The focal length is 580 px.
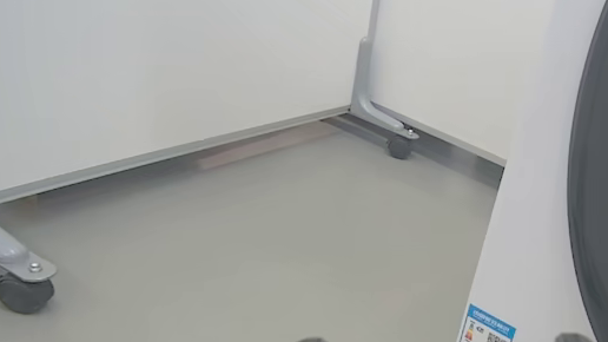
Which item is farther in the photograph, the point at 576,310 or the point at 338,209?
the point at 338,209

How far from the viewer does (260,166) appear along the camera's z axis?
1.078 m

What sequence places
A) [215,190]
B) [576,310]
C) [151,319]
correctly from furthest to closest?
1. [215,190]
2. [151,319]
3. [576,310]

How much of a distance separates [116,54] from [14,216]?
0.867ft

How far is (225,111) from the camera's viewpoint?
101.6 cm

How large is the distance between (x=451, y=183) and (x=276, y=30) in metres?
0.420

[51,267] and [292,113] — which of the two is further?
[292,113]

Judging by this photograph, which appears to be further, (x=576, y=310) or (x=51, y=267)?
(x=51, y=267)

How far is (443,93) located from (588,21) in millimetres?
631

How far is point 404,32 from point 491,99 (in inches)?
8.39

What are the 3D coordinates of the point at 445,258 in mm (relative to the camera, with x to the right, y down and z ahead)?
(220, 136, 871)

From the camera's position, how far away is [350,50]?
1.131m

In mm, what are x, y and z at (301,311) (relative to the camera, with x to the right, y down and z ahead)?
(-4, 182, 743)

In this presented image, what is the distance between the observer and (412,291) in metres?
0.796

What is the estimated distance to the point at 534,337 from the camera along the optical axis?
21.24 inches

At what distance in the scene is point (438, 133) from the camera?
1.088 metres

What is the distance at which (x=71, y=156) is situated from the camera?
0.885 metres

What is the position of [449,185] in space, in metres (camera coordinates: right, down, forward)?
(0.280, 0.026, 1.087)

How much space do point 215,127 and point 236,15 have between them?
182 mm

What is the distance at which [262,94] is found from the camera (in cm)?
104.8

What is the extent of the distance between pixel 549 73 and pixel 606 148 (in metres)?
0.079

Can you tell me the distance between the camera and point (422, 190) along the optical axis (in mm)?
1061

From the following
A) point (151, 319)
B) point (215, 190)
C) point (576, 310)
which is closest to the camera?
point (576, 310)
